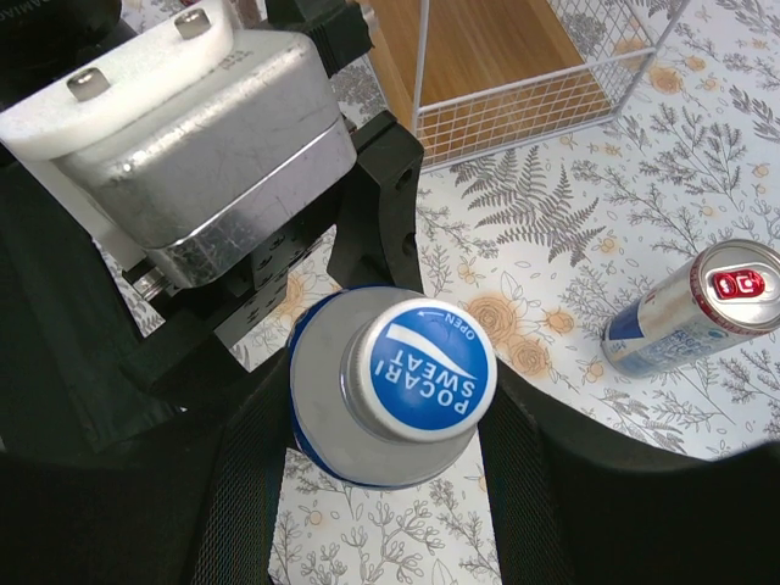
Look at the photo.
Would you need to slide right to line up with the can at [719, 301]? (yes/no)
yes

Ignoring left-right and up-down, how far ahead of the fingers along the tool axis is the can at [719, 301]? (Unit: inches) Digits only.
3.0

